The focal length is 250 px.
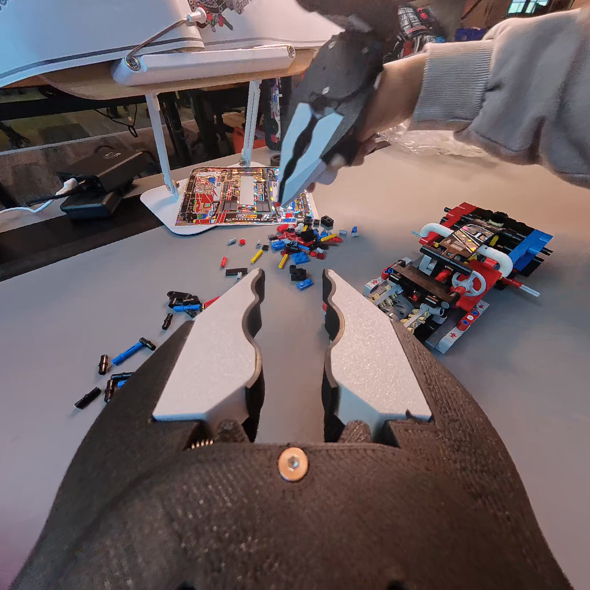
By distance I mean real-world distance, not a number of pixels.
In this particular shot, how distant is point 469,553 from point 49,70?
341mm

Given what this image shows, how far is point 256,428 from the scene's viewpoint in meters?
0.17

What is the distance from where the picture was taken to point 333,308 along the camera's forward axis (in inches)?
4.01

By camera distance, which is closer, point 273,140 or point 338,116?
point 338,116

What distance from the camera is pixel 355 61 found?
220 millimetres

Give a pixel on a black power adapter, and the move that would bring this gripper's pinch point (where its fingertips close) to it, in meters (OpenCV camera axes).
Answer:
(96,188), offset (-0.282, -0.137, 0.199)

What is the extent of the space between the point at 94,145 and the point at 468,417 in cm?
370.8

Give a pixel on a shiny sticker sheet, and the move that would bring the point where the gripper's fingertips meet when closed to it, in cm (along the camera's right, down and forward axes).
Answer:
(236,196), offset (-8.9, -13.5, 22.4)

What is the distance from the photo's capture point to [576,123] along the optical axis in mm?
217

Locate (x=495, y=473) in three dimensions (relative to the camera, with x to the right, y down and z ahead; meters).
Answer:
(0.043, 0.038, 0.052)

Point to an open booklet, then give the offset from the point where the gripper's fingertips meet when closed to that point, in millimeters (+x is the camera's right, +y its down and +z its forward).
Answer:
(96, 35), offset (-159, -193, 45)

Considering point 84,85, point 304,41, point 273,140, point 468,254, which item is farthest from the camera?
point 273,140

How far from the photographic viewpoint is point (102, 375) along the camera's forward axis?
19.6cm

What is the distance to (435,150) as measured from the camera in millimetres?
481

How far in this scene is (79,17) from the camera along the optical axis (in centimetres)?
19.1

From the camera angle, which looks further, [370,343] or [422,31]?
[422,31]

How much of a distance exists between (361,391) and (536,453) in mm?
182

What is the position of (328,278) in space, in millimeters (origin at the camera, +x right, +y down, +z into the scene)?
(17, -8, 122)

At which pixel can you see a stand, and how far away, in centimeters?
[159,204], 37.2 centimeters

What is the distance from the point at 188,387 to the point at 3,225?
18.81 inches

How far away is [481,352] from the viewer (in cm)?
21.0
